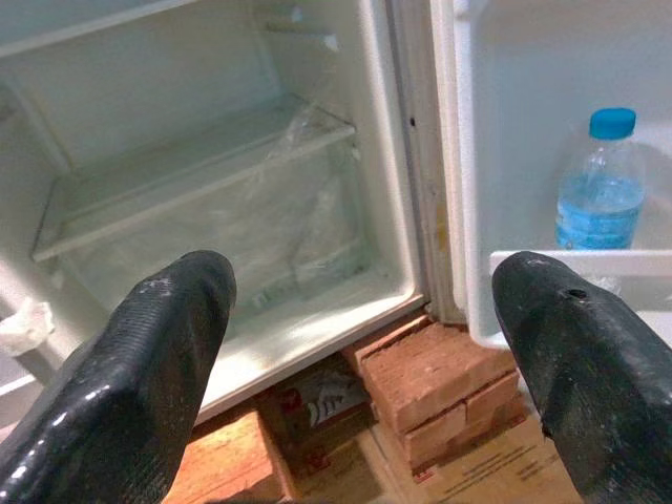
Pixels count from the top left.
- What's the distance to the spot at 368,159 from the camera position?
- 20.7 in
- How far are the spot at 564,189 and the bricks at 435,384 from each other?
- 11.1 in
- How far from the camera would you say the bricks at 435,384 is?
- 20.9 in
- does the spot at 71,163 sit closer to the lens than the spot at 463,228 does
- Nope
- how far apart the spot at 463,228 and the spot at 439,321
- 8.9 in
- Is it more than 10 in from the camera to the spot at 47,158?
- Yep
